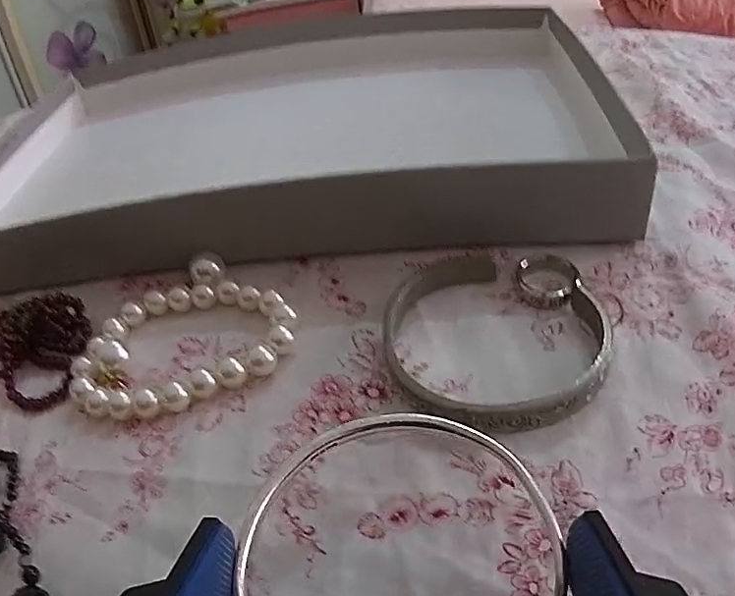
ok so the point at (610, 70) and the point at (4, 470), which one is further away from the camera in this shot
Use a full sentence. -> Given the point at (610, 70) and the point at (4, 470), the farther one from the lens is the point at (610, 70).
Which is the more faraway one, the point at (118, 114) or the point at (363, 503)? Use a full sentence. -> Seen from the camera, of the point at (118, 114) and the point at (363, 503) the further one is the point at (118, 114).
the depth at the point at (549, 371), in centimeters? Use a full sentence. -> The scene depth at the point at (549, 371) is 16.6 cm.
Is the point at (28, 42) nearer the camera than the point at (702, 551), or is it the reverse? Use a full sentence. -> Looking at the point at (28, 42) and the point at (702, 551), what sits nearer the lens is the point at (702, 551).
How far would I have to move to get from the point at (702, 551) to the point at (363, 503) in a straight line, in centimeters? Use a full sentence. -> Going straight from the point at (702, 551) to the point at (363, 503) covers 8.4 cm.
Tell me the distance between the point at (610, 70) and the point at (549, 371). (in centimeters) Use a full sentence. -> A straight line from the point at (610, 70) to the point at (549, 371) would be 24.7 cm long.
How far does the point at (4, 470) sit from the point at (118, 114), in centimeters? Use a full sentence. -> The vector from the point at (118, 114) to the point at (4, 470) has a length of 27.7 cm.
